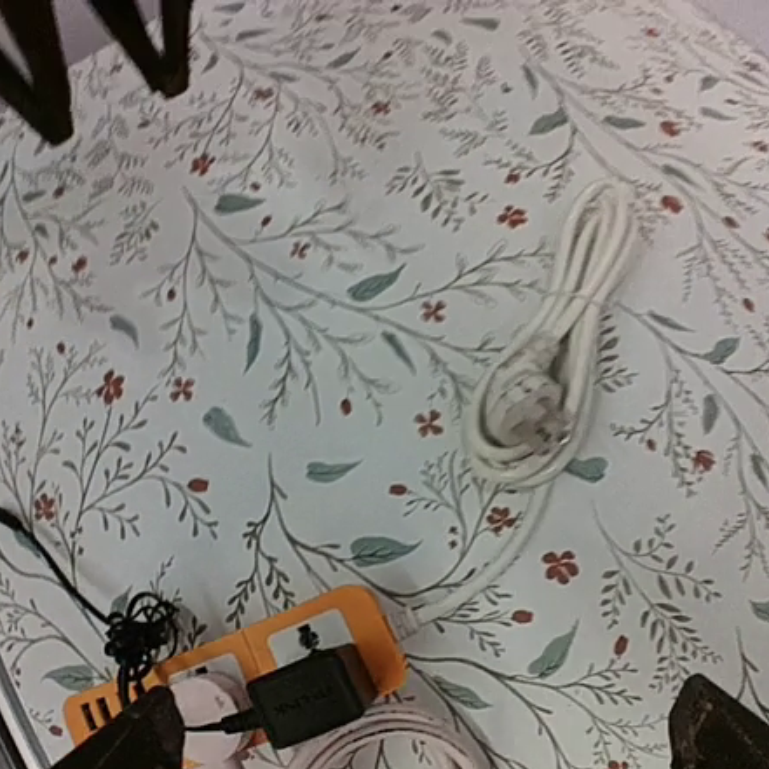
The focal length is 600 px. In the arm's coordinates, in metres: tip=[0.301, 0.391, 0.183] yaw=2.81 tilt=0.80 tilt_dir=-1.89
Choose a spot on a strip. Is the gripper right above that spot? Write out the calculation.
Strip: at (316, 623)
Where the gripper would land: (432, 668)
Offset right in the image ≈ -0.046 m
Offset up in the image ≈ 0.021 m
Image right, in the arm's axes = (cos(yaw), sin(yaw)) = (cos(2.81), sin(2.81)) = (-0.946, 0.326)
Image up, in the arm's axes = (-sin(yaw), cos(yaw)) = (-0.326, -0.946)
Move = offset right · image right + offset up · image up = -0.046 · (-0.946, 0.326) + 0.021 · (-0.326, -0.946) = (0.037, -0.035) m
New position = tip + move = (0.301, 0.391) + (0.037, -0.035) = (0.338, 0.356) m
Length of the move = √(0.037² + (-0.035)²) = 0.051 m
Lined up (within 0.02 m)? 0.051 ≥ 0.02, so no
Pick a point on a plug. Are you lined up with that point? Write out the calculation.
Plug: at (309, 694)
Where the gripper would land: (432, 668)
Offset right in the image ≈ -0.039 m
Offset up in the image ≈ -0.004 m
Image right, in the arm's axes = (cos(yaw), sin(yaw)) = (cos(2.81), sin(2.81)) = (-0.946, 0.326)
Image up, in the arm's axes = (-sin(yaw), cos(yaw)) = (-0.326, -0.946)
Move = offset right · image right + offset up · image up = -0.039 · (-0.946, 0.326) + (-0.004) · (-0.326, -0.946) = (0.038, -0.009) m
New position = tip + move = (0.301, 0.391) + (0.038, -0.009) = (0.339, 0.382) m
Length of the move = √(0.038² + (-0.009)²) = 0.039 m
Lined up (within 0.02 m)? 0.039 ≥ 0.02, so no
